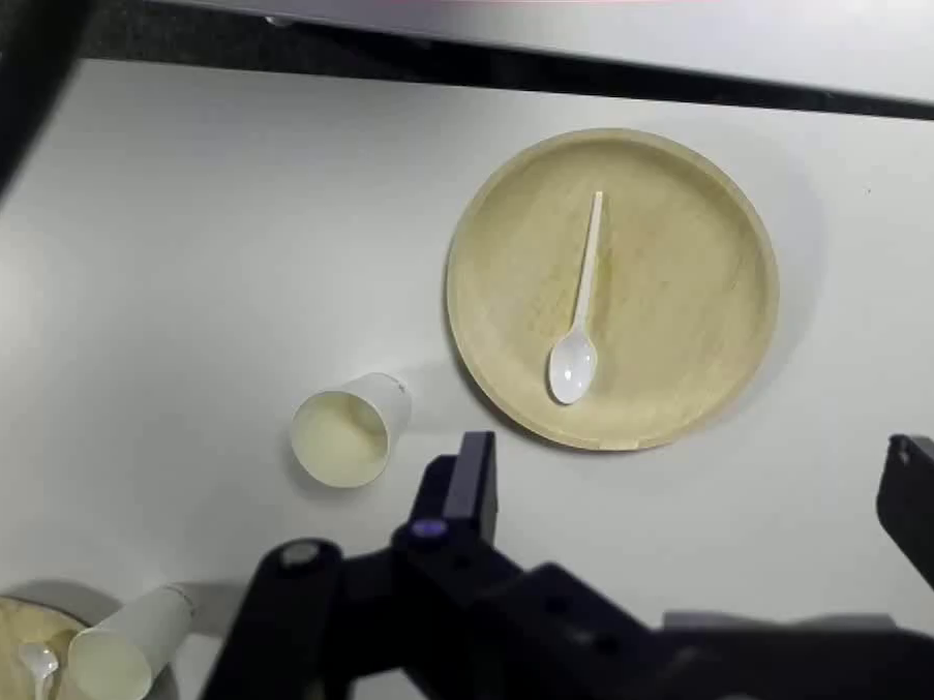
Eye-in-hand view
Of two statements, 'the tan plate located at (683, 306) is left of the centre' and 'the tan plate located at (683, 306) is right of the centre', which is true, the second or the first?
the second

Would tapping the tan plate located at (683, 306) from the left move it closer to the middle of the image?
no

